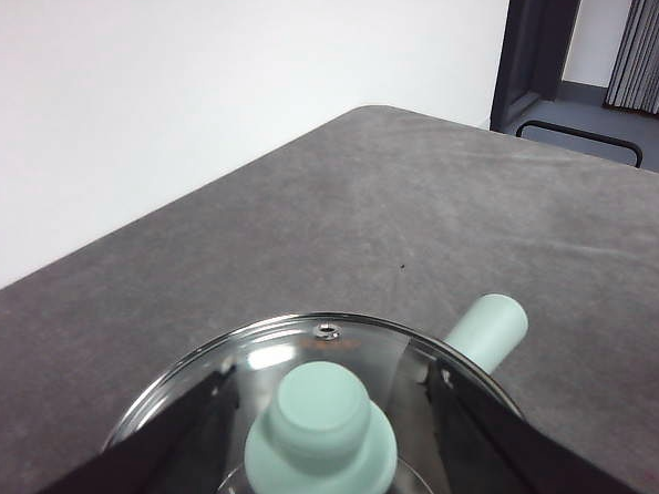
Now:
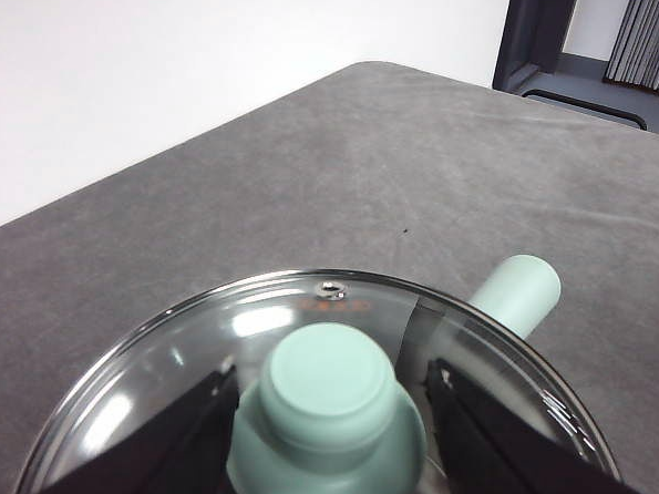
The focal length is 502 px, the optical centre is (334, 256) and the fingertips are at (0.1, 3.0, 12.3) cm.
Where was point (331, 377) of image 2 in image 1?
[322, 403]
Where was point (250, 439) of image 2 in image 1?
[264, 449]
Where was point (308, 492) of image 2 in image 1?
[308, 488]
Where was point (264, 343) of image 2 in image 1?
[273, 376]
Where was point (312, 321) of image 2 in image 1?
[310, 358]
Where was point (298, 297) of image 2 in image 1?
[300, 336]
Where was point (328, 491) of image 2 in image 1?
[322, 487]
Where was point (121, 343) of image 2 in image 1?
[162, 376]
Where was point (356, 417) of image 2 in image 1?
[340, 431]
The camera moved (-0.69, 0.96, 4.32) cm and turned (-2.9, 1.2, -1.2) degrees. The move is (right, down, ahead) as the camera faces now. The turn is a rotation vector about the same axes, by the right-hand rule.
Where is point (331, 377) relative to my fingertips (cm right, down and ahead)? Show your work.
Match in image 1: (322, 403)
Lens distortion: small
Corrected for the turn = (322, 403) rotated by (2.9, -1.2, 1.2) degrees = (309, 376)
Shift in x = 309 - 331 = -22 px
Pixels from centre = 309 - 334 = -25 px
Depth = (focal length * move right - pixels from centre * move ahead) / shift = (502 * (-0.69) - (-25) * 4.32) / (-22) = (-346.38 - (-108)) / (-22) = -238.38 / (-22) = 10.8 cm
Right of the camera = (x - centre x) * depth / focal length = (331 - 334) * 10.8 / 502 = -0.1 cm
Down from the camera = (y - centre y) * depth / focal length = (377 - 256) * 10.8 / 502 = 2.6 cm
Offset = (right, down, depth) - fingertips = (-0.1, 2.6, 10.8) - (0.1, 3.0, 12.3) = (-0.2, -0.4, -1.5) cm
Between the fingers? yes
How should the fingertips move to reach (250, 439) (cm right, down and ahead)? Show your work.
Match in image 1: (264, 449)
Lens distortion: small
Corrected for the turn = (264, 449) rotated by (2.9, -1.2, 1.2) degrees = (251, 419)
Shift in y = 419 - 439 = -20 px
Pixels from centre = 419 - 256 = 163 px
Depth = (focal length * move down - pixels from centre * move ahead) / shift = (502 * 0.96 - 163 * 4.32) / (-20) = (481.92 - 704.16) / (-20) = -222.24 / (-20) = 11.1 cm
Right of the camera = (x - centre x) * depth / focal length = (250 - 334) * 11.1 / 502 = -1.9 cm
Down from the camera = (y - centre y) * depth / focal length = (439 - 256) * 11.1 / 502 = 4.0 cm
Offset = (right, down, depth) - fingertips = (-1.9, 4.0, 11.1) - (0.1, 3.0, 12.3) = (-2.0, 1.0, -1.2) cm
Between the fingers? yes
